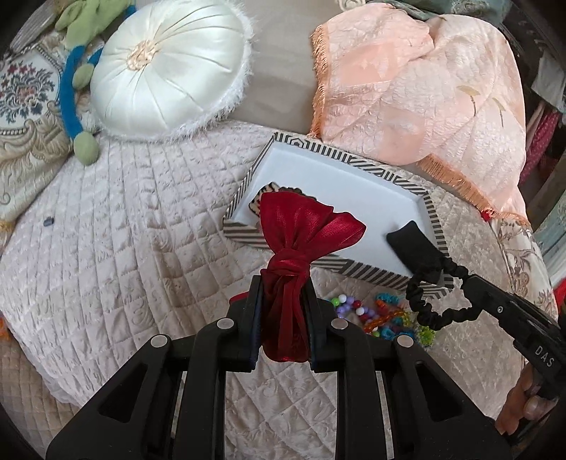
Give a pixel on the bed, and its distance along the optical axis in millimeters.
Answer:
[124, 230], 234 millimeters

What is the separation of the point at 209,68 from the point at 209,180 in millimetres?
215

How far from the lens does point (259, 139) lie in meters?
0.425

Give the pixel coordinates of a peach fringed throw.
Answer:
[425, 88]

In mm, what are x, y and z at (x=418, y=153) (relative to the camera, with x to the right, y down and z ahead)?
(329, -187, 419)

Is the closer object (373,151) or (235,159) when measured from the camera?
(235,159)

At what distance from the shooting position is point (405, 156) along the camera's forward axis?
44.0 centimetres

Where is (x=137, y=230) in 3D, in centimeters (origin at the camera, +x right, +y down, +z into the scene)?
(-18.3, -0.2, 23.8)

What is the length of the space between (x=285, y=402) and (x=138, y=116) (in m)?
0.485

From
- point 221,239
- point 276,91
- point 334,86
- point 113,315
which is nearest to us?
point 113,315

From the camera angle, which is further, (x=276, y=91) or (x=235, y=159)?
(x=276, y=91)

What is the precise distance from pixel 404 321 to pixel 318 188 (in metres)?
0.239

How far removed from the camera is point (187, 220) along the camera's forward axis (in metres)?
0.268

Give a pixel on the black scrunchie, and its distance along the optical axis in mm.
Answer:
(435, 304), 254 mm

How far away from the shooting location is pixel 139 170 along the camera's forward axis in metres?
0.305

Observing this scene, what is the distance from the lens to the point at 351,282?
0.841ft

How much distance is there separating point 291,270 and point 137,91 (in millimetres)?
428

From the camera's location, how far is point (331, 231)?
119 millimetres

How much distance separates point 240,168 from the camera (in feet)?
1.155

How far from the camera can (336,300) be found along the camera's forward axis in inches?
8.96

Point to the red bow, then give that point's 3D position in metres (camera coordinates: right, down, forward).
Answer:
(301, 241), at (0.011, 0.005, 0.118)
